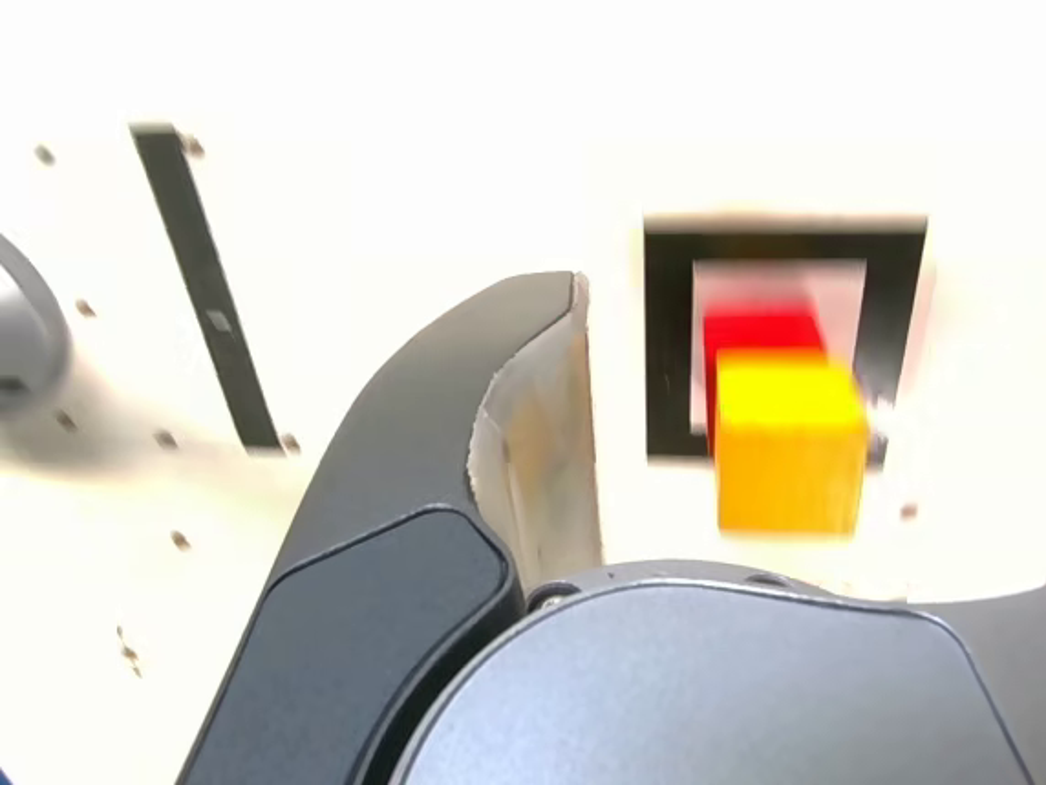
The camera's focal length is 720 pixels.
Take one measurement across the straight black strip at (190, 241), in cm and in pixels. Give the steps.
Actual size ≈ 14.6 cm
Endpoints: (152, 124), (259, 447)
Size in pixels = sqrt((259 - 152)^2 + (447 - 124)^2) = 340 px
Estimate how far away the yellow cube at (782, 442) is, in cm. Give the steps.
Actual size ≈ 4.1 cm
Endpoints: (715, 441), (865, 445)
Size in pixels = sqrt((865 - 715)^2 + (445 - 441)^2) = 150 px
Distance = focal length * actual size / size in pixels = 720 * 4.1 / 150 = 19.7 cm
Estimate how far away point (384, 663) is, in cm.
6.1
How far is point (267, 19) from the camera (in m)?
0.241
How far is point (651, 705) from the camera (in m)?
0.052
